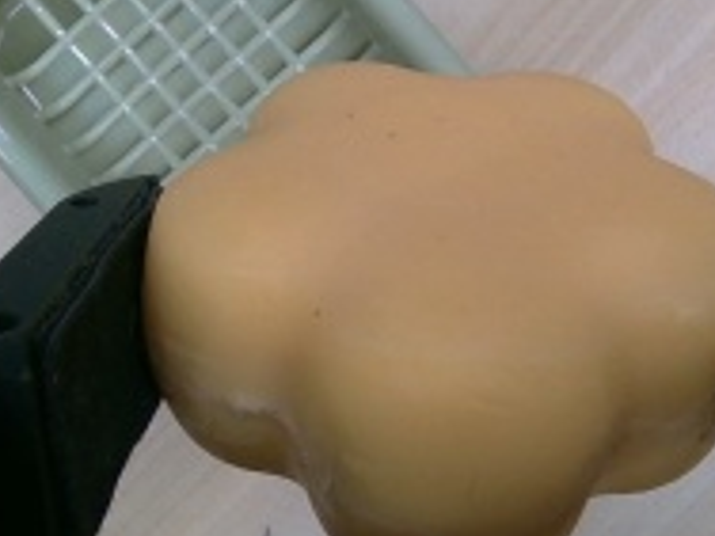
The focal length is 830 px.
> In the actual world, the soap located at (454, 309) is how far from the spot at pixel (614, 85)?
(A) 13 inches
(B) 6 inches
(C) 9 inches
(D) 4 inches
B
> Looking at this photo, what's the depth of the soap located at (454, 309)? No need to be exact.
3 inches.
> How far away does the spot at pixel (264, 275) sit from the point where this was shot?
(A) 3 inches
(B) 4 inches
A
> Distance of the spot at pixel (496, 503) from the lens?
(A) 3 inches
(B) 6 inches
A
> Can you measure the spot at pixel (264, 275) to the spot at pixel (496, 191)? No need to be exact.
1 inch.
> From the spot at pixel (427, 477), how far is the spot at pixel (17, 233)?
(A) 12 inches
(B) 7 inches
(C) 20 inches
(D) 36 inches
B
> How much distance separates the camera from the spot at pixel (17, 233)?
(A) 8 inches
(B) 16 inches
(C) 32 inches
A
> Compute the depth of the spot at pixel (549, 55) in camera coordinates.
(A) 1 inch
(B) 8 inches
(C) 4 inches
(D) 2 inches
B
